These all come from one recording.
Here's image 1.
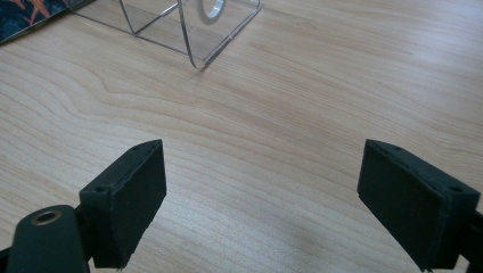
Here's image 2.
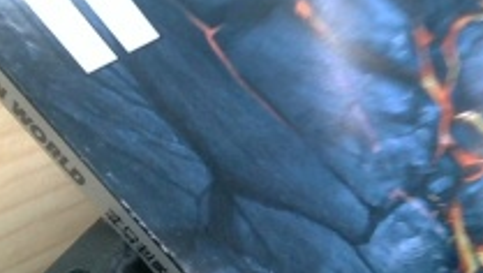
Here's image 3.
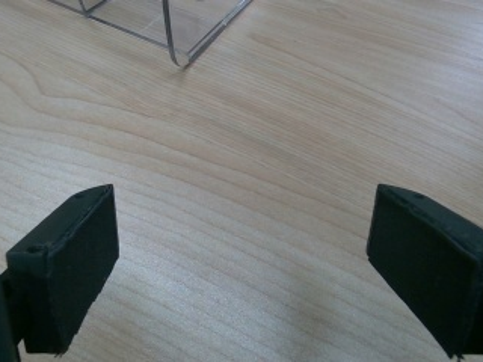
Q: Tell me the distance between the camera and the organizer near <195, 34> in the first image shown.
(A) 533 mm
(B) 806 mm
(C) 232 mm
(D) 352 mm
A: (C)
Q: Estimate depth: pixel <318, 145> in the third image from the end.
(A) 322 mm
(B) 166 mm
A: (B)
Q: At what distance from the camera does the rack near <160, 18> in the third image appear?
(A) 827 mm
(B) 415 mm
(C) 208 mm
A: (C)
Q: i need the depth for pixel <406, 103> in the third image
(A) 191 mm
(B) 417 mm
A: (A)
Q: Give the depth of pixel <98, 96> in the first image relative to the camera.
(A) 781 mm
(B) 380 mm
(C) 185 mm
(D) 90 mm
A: (C)
